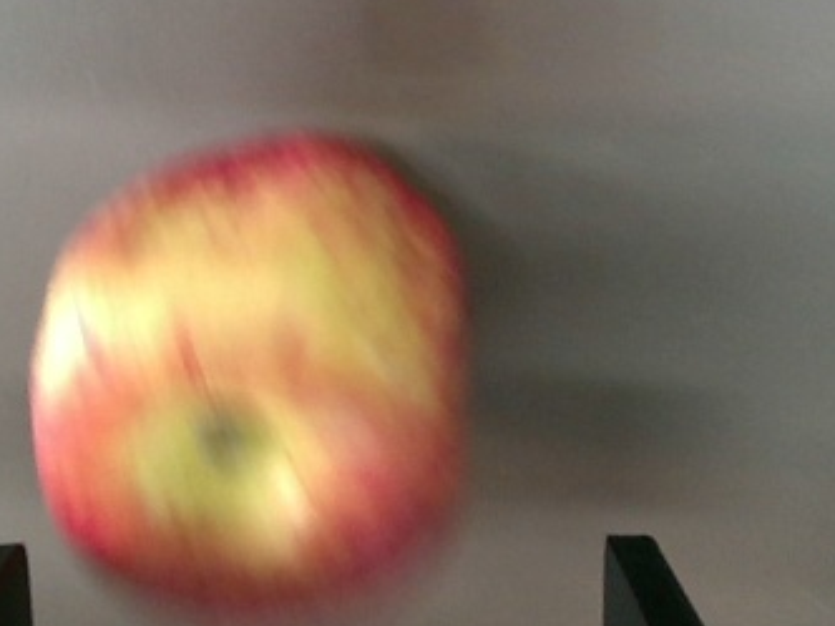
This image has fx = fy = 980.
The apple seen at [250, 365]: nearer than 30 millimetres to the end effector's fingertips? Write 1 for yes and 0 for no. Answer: 0
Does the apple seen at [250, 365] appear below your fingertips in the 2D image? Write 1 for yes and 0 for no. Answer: 0
